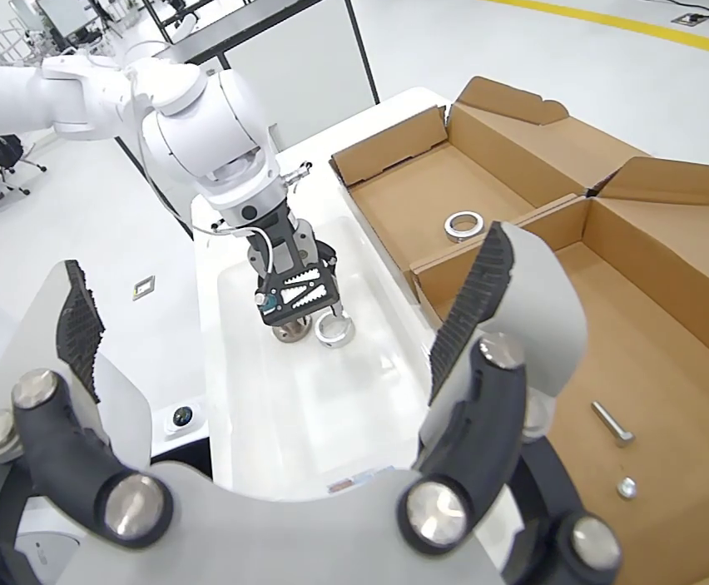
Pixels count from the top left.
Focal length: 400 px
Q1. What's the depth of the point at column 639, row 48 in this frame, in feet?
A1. 6 ft.

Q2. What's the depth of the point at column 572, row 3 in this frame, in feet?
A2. 8 ft.

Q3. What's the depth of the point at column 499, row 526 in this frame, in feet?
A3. 1 ft.

